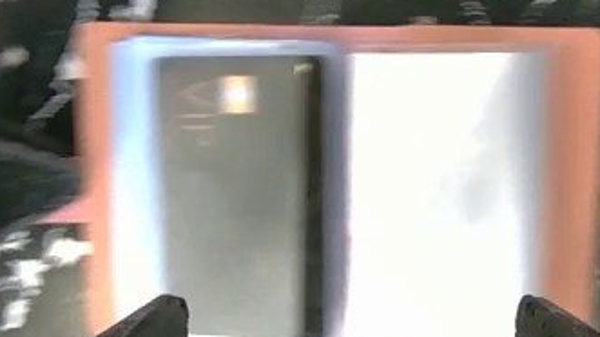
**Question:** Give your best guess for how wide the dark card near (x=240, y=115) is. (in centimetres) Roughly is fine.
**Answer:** I'd estimate 5 cm.

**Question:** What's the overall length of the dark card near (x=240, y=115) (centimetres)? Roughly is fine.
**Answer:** I'd say 9 cm.

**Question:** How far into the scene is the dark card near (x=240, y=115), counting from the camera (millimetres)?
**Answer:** 213 mm from the camera.

